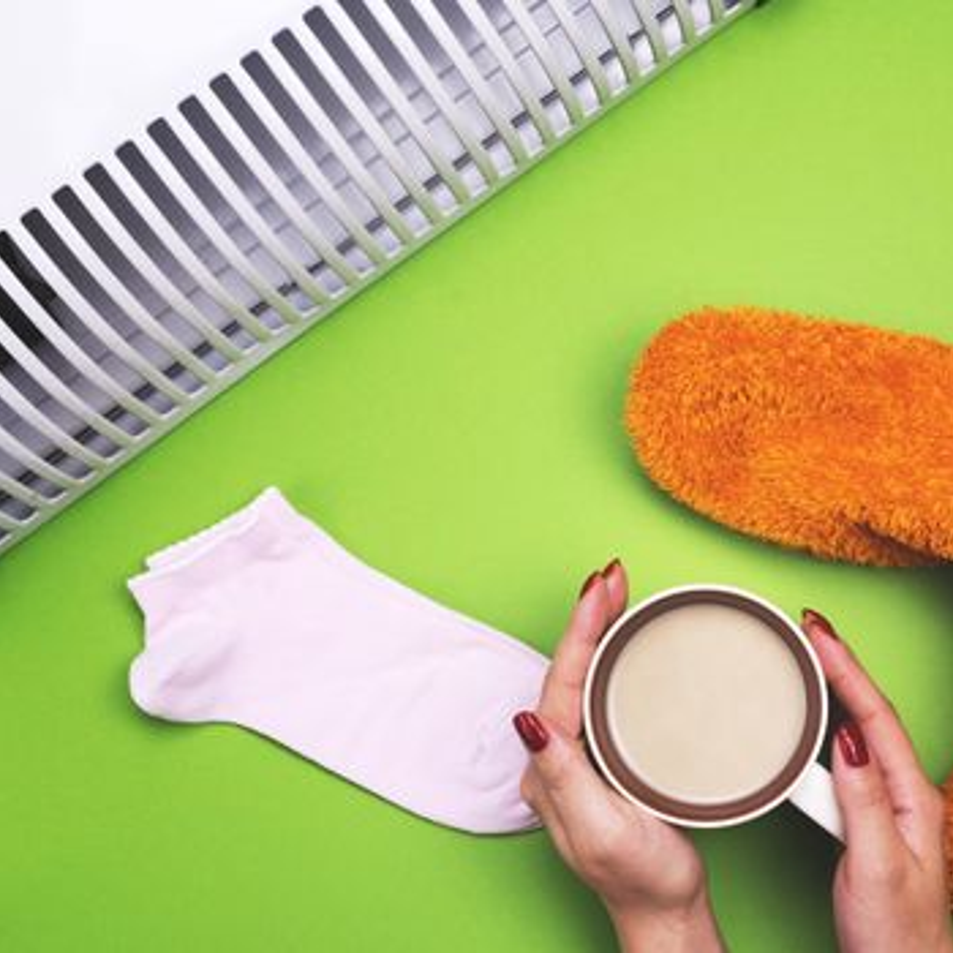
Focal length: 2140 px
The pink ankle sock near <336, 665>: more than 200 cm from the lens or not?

No.

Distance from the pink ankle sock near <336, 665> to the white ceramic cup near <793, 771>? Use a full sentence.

From the white ceramic cup near <793, 771> to the pink ankle sock near <336, 665> it is 22.3 cm.

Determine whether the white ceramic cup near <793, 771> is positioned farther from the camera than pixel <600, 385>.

No.

